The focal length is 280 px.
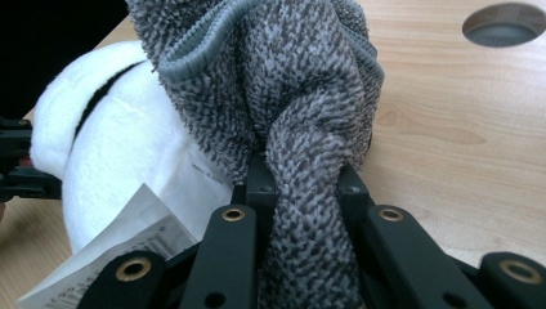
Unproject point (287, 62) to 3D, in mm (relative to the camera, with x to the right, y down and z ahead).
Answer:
(4, -25, 78)

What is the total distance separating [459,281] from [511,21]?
25.7cm

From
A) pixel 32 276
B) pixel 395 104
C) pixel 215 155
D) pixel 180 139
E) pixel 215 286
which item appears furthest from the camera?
pixel 32 276

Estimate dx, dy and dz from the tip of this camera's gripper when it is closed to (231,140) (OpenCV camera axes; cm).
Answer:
(-2.3, -1.1, -1.9)

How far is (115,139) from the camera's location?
14.1cm

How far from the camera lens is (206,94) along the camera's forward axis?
3.33 inches

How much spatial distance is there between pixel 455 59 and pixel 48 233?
0.389 meters

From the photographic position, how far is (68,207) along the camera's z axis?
0.140m

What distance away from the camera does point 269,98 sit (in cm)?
8.4

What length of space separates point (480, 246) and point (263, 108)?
137mm

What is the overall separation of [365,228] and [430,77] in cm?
17.9

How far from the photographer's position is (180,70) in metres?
0.079

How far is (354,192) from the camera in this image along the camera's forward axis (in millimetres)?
75

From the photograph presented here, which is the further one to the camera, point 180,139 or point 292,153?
point 180,139

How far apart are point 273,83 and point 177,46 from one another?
1.21 inches

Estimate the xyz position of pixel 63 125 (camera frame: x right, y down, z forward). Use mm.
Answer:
(-125, -17, 166)

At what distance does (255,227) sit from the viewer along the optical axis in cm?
6.7

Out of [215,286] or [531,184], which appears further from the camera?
[531,184]

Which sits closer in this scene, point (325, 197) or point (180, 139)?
point (325, 197)

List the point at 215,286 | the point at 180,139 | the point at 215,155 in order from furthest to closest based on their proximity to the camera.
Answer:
the point at 180,139
the point at 215,155
the point at 215,286

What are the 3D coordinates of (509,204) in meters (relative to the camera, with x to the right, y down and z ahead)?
(0.126, 0.026, 0.147)

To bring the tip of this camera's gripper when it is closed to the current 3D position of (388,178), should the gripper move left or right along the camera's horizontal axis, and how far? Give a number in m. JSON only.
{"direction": "right", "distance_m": 0.065}

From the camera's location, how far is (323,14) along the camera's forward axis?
7.7 cm

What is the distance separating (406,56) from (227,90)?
0.193 metres

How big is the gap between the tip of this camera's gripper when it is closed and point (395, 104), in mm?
130

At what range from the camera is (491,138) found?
16.8 cm

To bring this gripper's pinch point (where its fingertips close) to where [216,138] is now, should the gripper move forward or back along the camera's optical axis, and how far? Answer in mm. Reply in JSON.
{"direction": "back", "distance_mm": 20}
